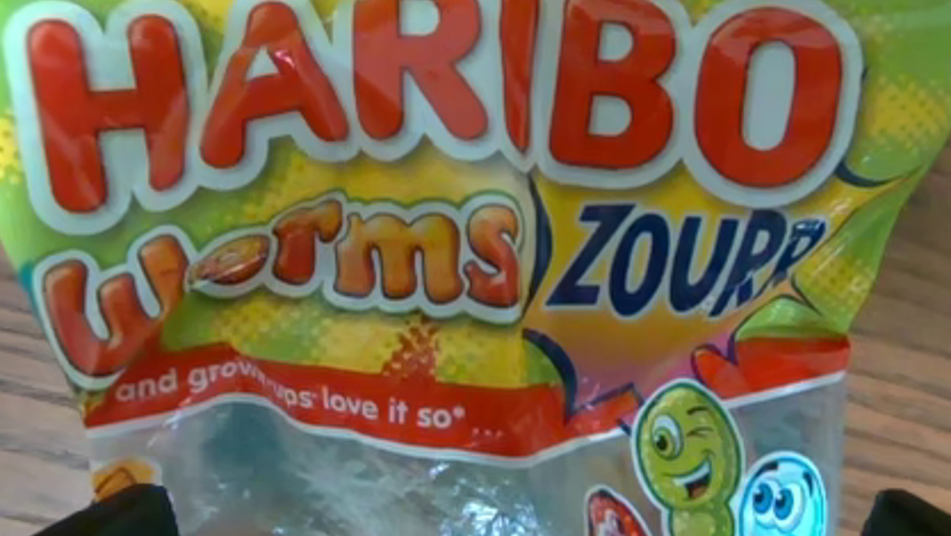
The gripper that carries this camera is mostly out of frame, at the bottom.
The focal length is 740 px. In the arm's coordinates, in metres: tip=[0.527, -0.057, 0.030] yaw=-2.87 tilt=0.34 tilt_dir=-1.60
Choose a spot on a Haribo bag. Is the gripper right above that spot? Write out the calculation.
Haribo bag: pixel (459, 197)
Going straight down, the gripper lands at: (485, 427)
Offset right in the image ≈ -0.006 m
Offset up in the image ≈ 0.042 m
Image right, in the arm's axes = (cos(yaw), sin(yaw)) = (cos(-2.87), sin(-2.87)) = (-0.963, -0.268)
Image up, in the arm's axes = (-sin(yaw), cos(yaw)) = (0.268, -0.963)
Move = offset right × image right + offset up × image up = -0.006 × (-0.963, -0.268) + 0.042 × (0.268, -0.963) = (0.017, -0.039) m
Target = tip + move = (0.527, -0.057) + (0.017, -0.039) = (0.544, -0.096) m
Length of the move = √(0.017² + (-0.039)²) = 0.043 m
Lined up (within 0.02 m)? 0.043 ≥ 0.02, so no
